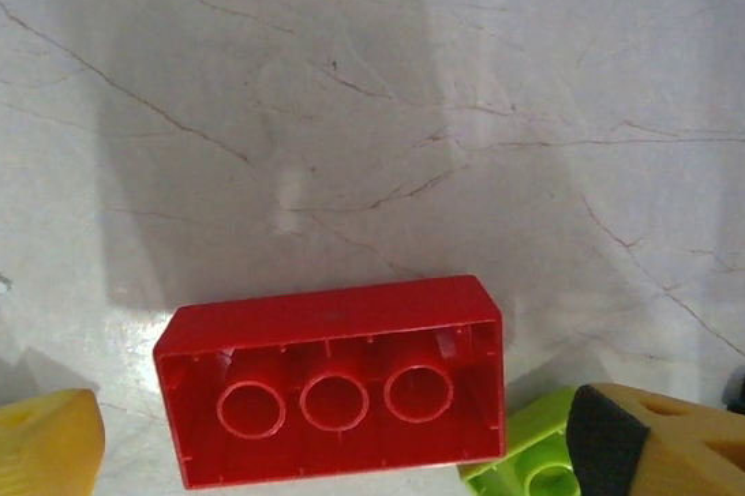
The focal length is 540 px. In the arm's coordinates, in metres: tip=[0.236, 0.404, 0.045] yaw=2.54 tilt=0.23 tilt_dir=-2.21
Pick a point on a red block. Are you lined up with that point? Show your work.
Red block: at (378, 376)
Going straight down, the gripper lands at: (335, 391)
Offset right in the picture ≈ 0.009 m
Offset up in the picture ≈ 0.000 m
Picture right, in the arm's axes = (cos(yaw), sin(yaw)) = (cos(2.54), sin(2.54)) = (-0.824, 0.566)
Picture up, in the arm's axes = (-sin(yaw), cos(yaw)) = (-0.566, -0.824)
Move = offset right × picture right + offset up × picture up = 0.009 × (-0.824, 0.566) + 0.000 × (-0.566, -0.824) = (-0.007, 0.005) m
Goal = tip + move = (0.236, 0.404) + (-0.007, 0.005) = (0.229, 0.409) m
Length of the move = √((-0.007)² + 0.005²) = 0.009 m
Lined up (within 0.02 m)? 0.009 < 0.02, so yes
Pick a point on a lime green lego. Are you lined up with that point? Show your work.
Lime green lego: at (530, 491)
Going straight down, the gripper lands at: (335, 391)
Offset right in the picture ≈ 0.044 m
Offset up in the picture ≈ -0.032 m
Picture right, in the arm's axes = (cos(yaw), sin(yaw)) = (cos(2.54), sin(2.54)) = (-0.824, 0.566)
Picture up, in the arm's axes = (-sin(yaw), cos(yaw)) = (-0.566, -0.824)
Move = offset right × picture right + offset up × picture up = 0.044 × (-0.824, 0.566) + (-0.032) × (-0.566, -0.824) = (-0.018, 0.051) m
Goal = tip + move = (0.236, 0.404) + (-0.018, 0.051) = (0.218, 0.455) m
Length of the move = √((-0.018)² + 0.051²) = 0.054 m
Lined up (within 0.02 m)? 0.054 ≥ 0.02, so no
